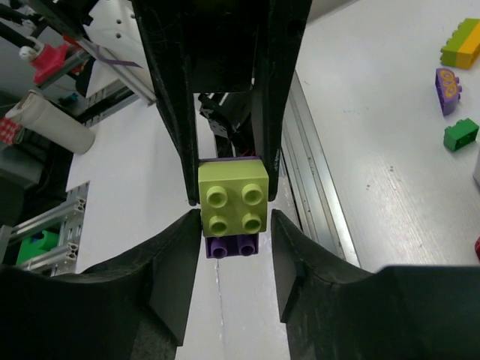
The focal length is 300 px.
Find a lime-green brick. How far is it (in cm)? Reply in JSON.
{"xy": [234, 185], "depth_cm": 13.1}
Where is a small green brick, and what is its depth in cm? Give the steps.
Position in the image: (459, 135)
Edge pixels: (455, 124), (466, 145)
Apparent span = √((466 - 455)² + (145 - 124)²) = 24 px
Physical span ≈ 3.2 cm
Depth = focal length · physical span / apparent span = 300 · 3.2 / 24 = 40.0 cm
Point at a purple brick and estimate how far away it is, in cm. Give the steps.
Position in the image: (448, 90)
Edge pixels: (444, 68), (454, 110)
Apparent span = √((454 - 444)² + (110 - 68)²) = 43 px
Physical span ≈ 6.2 cm
Depth = focal length · physical span / apparent span = 300 · 6.2 / 43 = 43.3 cm
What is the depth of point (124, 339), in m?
0.063
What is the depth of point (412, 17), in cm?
52.1
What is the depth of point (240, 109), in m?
0.449
